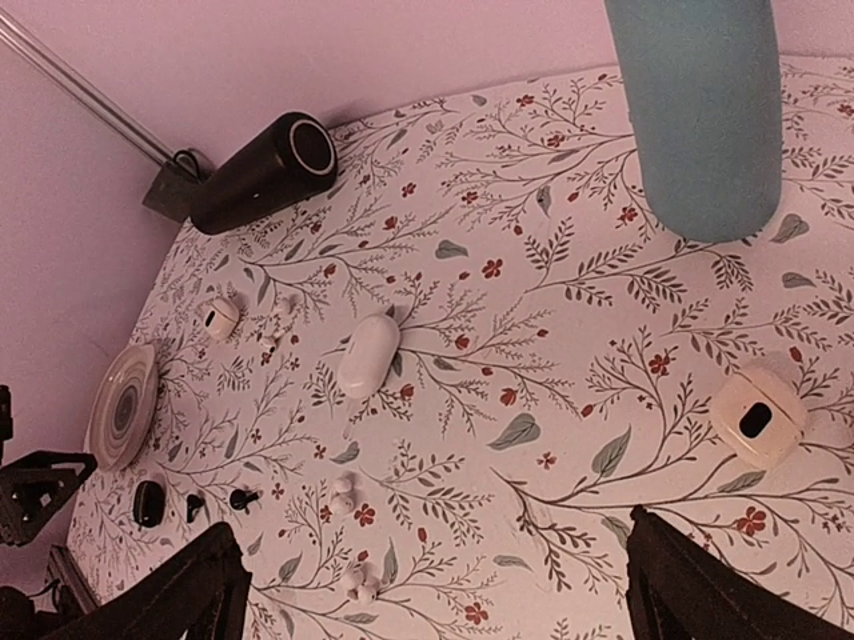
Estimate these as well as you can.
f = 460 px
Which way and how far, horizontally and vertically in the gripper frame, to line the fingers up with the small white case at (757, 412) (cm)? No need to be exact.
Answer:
16 right, 3 down
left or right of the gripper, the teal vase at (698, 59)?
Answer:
right
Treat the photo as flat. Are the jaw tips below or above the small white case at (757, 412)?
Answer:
below
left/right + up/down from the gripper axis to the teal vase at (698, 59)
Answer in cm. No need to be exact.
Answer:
12 right, 12 up
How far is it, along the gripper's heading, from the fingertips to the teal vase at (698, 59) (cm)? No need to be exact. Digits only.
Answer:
12
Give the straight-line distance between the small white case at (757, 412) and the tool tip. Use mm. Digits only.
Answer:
185
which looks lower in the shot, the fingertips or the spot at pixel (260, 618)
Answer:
the spot at pixel (260, 618)
